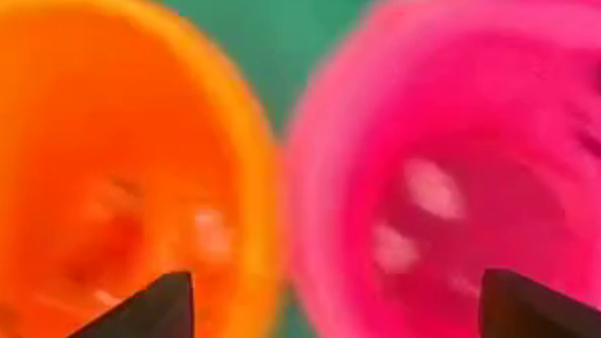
[request] ok so the spot at pixel (x=214, y=101) and the spot at pixel (x=95, y=200), which one is further away from the camera in this shot
[reply] The spot at pixel (x=95, y=200) is more distant.
[request] Depth estimate for the spot at pixel (x=109, y=39), please.
[reply] About 23.1 cm.
[request] How far is the spot at pixel (x=503, y=228) from the spot at pixel (x=15, y=198)?
[reply] 22.9 cm or so.
[request] From the camera, how far is the spot at pixel (x=15, y=198)?
[reply] Close to 30.0 cm.
[request] Could you estimate how far the spot at pixel (x=483, y=95) is from the camera?
[reply] Roughly 28.6 cm.
[request] Please report the distance between the lens and the spot at pixel (x=210, y=157).
[reply] It's 30.2 cm away.
[request] How far away does the spot at pixel (x=503, y=228) sit from the point where this was shot?
[reply] The camera is 30.8 cm from the spot at pixel (x=503, y=228).
